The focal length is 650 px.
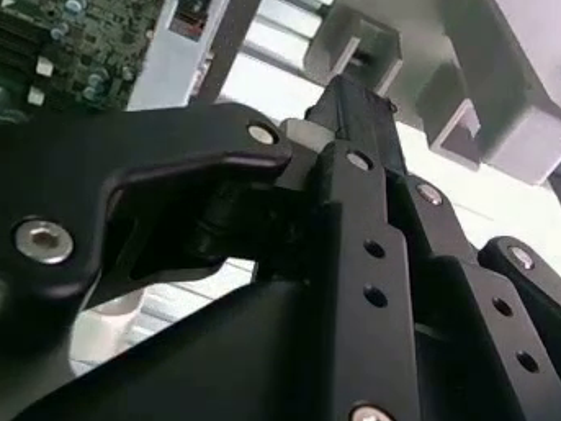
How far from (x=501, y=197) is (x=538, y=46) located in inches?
4.33

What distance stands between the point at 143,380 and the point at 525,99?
20.1 cm

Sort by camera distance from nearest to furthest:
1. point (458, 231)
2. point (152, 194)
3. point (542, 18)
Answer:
point (152, 194) → point (458, 231) → point (542, 18)

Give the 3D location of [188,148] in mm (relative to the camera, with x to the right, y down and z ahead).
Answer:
(-14, -10, 99)

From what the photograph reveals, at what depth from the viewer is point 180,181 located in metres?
0.10

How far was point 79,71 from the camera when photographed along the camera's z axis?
37.0 cm

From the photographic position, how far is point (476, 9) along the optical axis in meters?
0.33

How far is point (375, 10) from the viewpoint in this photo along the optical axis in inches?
13.74

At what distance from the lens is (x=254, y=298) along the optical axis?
0.282ft

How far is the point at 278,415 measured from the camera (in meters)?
0.07

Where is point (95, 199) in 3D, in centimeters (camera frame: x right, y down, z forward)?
(-2.3, -0.2, 8.1)

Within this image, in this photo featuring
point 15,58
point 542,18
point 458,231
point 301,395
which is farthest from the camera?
point 15,58

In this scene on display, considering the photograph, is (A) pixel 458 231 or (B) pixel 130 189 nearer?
(B) pixel 130 189

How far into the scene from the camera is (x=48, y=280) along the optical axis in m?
0.07

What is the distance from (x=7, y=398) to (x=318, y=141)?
0.08 metres

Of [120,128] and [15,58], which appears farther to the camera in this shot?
[15,58]

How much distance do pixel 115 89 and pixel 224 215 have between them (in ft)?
0.96

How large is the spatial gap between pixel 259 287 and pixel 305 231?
0.02m

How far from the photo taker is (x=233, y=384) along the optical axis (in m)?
0.07

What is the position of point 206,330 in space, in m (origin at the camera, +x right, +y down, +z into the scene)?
(-0.009, 0.014, 0.078)

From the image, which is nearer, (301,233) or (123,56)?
(301,233)

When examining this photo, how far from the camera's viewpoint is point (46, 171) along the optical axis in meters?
0.08

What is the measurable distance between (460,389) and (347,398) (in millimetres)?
26
